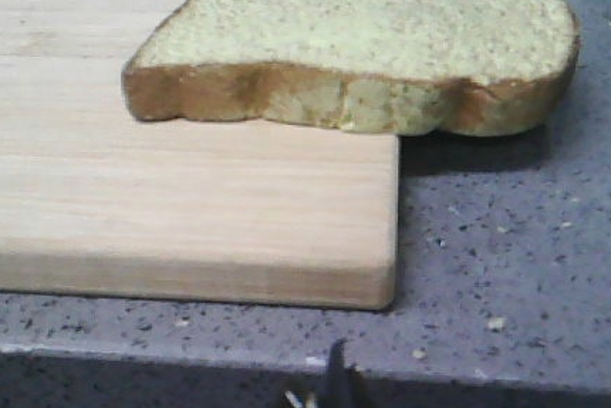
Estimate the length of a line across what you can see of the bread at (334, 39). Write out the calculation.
Real span ≈ 14.1 cm
Opposite edges: (155, 29), (578, 54)
Apparent span = √((578 - 155)² + (54 - 29)²) = 424 px
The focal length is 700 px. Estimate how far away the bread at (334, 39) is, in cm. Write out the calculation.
Depth = focal length × real span / apparent span = 700 × 14.1 / 424 = 23.3 cm
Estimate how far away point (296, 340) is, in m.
0.17
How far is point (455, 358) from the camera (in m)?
0.17
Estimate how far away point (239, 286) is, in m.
0.18
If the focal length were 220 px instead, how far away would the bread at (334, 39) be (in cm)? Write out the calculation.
Depth = focal length × real span / apparent span = 220 × 14.1 / 424 = 7.3 cm
